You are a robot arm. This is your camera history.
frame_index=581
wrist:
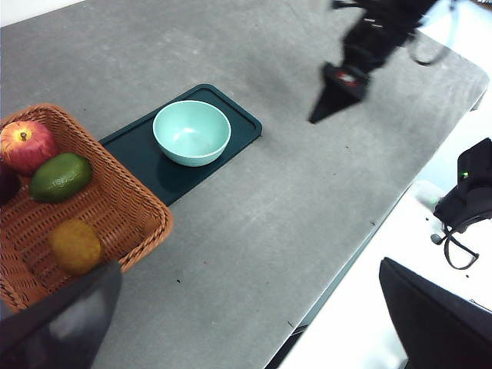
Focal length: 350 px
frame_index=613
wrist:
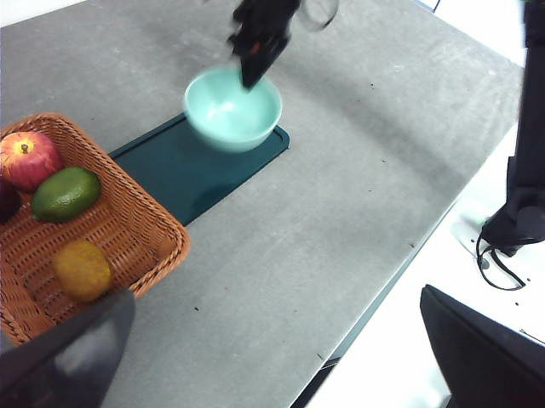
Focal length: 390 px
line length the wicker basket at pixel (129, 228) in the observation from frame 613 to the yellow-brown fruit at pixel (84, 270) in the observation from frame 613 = 9.4 cm
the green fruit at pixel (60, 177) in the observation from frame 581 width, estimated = 5.3 cm
